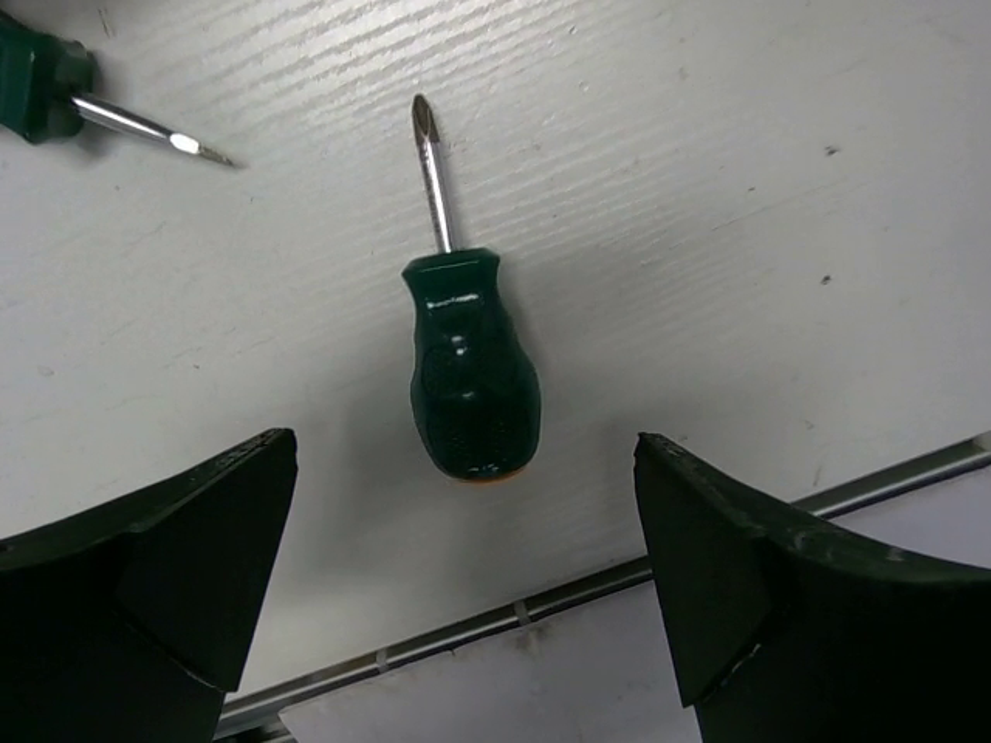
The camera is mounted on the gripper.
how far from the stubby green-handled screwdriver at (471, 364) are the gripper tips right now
20 millimeters.

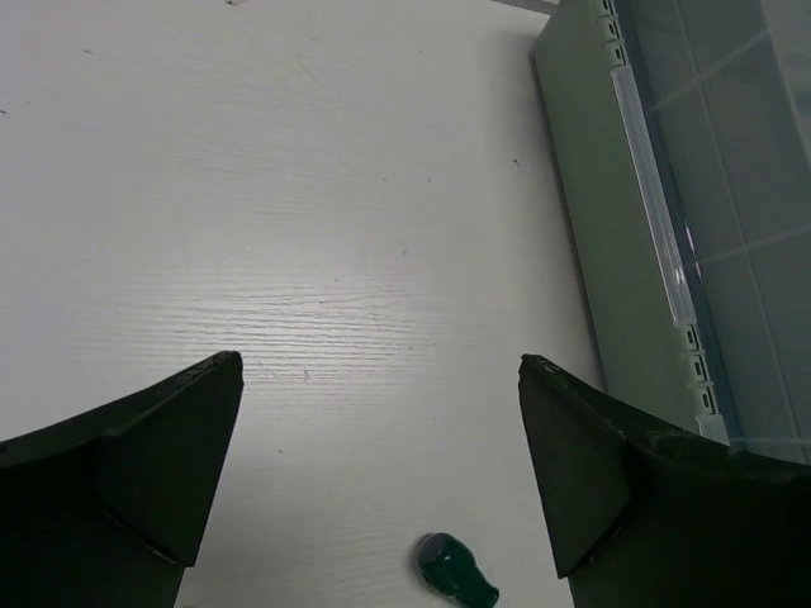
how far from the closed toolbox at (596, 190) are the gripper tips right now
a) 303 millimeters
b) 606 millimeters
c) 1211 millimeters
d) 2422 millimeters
a

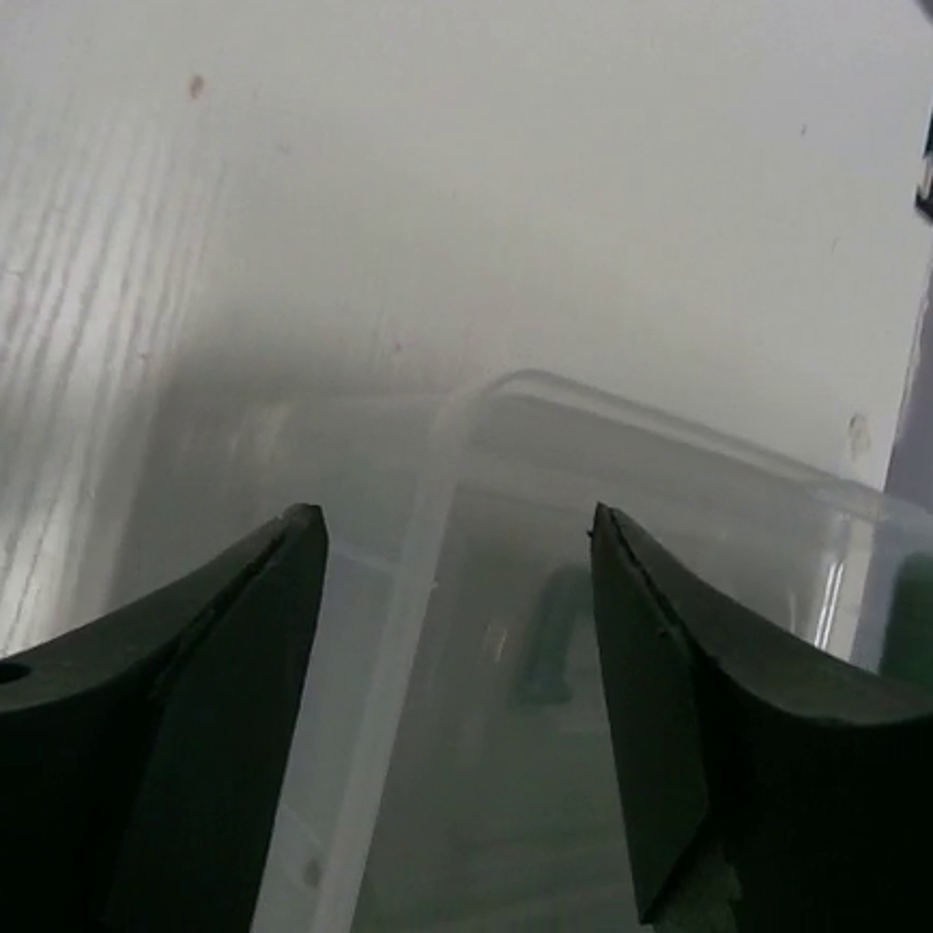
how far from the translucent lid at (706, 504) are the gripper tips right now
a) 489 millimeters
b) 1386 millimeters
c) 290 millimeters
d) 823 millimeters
c

